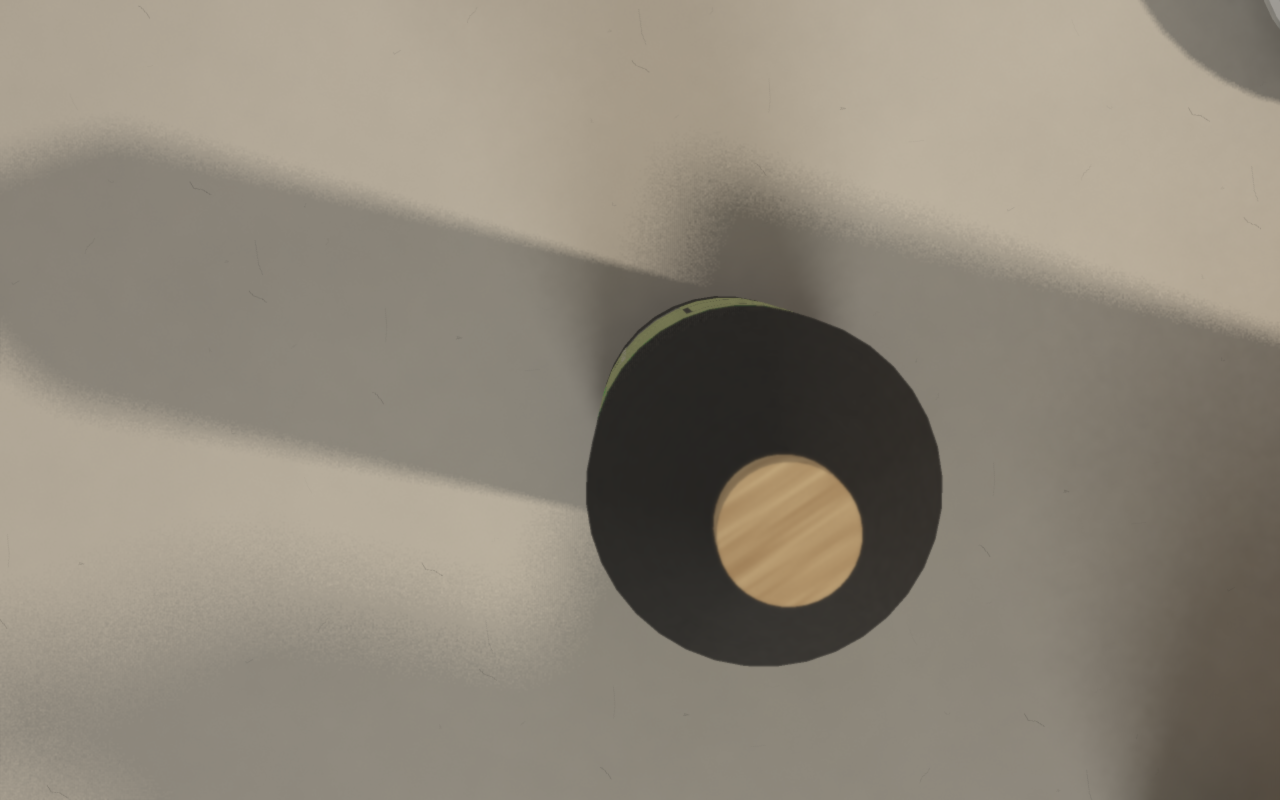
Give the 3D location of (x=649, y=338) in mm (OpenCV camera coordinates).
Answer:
(3, -18, 563)

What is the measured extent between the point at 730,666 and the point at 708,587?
282 mm

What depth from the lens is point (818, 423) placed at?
0.438 metres

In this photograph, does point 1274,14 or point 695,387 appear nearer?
point 695,387

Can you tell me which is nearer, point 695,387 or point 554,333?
point 695,387

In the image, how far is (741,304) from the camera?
56.2 centimetres

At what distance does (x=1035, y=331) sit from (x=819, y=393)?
28.2 cm

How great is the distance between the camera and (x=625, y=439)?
46.6cm

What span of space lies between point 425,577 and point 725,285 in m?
0.153

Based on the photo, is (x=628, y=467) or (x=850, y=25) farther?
(x=850, y=25)

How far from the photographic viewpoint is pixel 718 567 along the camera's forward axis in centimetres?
43.2

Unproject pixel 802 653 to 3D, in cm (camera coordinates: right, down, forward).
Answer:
(4.0, 6.2, 47.6)

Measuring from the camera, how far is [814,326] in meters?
0.474

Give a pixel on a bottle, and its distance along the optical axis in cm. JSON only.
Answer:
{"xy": [760, 482], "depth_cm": 40.1}

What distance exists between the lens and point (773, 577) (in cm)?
40.3

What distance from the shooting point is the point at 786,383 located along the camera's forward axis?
44.9 centimetres

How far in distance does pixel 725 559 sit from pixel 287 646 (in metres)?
0.353

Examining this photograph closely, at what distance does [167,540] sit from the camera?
2.346ft
